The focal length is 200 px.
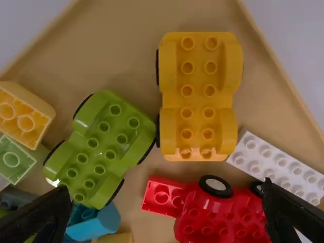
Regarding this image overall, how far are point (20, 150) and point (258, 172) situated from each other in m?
0.196

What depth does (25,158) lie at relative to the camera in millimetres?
157

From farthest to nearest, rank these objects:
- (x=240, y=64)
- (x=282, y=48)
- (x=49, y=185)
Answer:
(x=49, y=185) → (x=282, y=48) → (x=240, y=64)

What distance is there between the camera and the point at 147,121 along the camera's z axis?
14.9 cm

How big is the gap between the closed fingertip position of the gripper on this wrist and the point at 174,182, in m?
0.083

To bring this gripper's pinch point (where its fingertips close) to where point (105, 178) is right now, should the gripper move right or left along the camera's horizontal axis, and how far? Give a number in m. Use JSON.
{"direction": "left", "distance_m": 0.049}

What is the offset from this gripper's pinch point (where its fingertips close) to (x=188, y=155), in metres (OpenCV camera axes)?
(0.017, -0.010, 0.059)

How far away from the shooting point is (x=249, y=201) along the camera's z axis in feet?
0.534

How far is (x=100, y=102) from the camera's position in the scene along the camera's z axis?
143 millimetres

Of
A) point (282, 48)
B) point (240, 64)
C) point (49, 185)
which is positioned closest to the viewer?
point (240, 64)

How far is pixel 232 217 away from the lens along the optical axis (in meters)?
0.161

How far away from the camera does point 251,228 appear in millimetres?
166

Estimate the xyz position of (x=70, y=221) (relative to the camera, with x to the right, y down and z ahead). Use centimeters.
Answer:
(-8.2, 8.4, 16.7)

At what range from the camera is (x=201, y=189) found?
154 mm

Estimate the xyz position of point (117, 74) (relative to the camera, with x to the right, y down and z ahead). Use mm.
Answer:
(-40, -40, 160)

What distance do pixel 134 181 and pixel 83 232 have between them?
58 mm

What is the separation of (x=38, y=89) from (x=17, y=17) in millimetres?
58

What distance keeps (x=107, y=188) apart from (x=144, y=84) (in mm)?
88

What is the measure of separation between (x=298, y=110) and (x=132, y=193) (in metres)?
0.164

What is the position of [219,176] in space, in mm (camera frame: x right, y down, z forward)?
(49, 49, 181)

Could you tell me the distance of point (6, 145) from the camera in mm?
155

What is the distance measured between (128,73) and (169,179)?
0.098 metres

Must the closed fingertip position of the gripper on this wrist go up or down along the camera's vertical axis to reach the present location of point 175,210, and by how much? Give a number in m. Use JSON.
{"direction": "down", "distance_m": 0.044}

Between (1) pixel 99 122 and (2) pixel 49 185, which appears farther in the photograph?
(2) pixel 49 185

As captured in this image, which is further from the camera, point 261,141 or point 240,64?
point 261,141

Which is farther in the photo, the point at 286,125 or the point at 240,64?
the point at 286,125

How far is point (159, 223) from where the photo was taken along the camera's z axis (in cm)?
19.6
